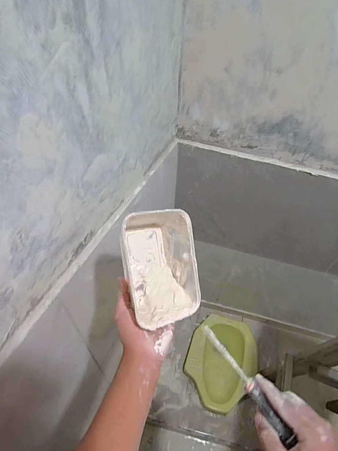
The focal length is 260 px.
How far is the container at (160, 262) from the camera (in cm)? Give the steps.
Edge pixels: (152, 210), (167, 326)
True size parallel to the image plane ≈ 19.5 cm
Size in pixels = sqrt((167 - 152)^2 + (326 - 210)^2) = 117 px
Depth = focal length * true size / size in pixels = 260 * 19.5 / 117 = 43.3 cm
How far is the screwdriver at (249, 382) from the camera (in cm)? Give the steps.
Edge pixels: (207, 325), (293, 447)
True size parallel to the image plane ≈ 19.8 cm
Size in pixels = sqrt((293 - 207)^2 + (447 - 325)^2) = 149 px
Depth = focal length * true size / size in pixels = 260 * 19.8 / 149 = 34.6 cm
